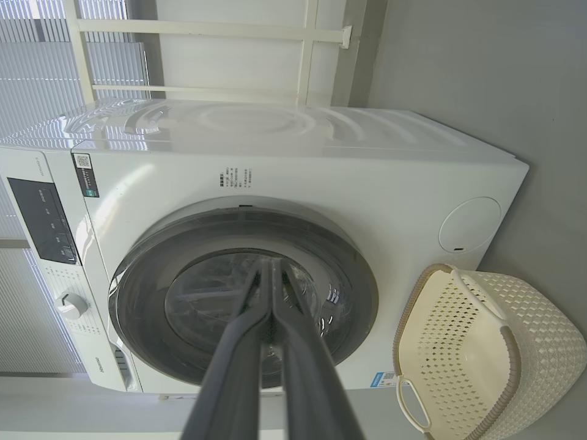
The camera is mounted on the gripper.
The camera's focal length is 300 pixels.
Guess how far the spot at [62, 256] is from the lens. Use cm. Answer in JSON.
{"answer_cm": 44.7}
Is the spot at [332, 250] further back in the scene than the spot at [192, 291]? Answer in JSON.
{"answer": false}
How far is it from the spot at [192, 291] over to the spot at [345, 220]? Use cm. Answer in JSON.
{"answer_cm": 29.3}
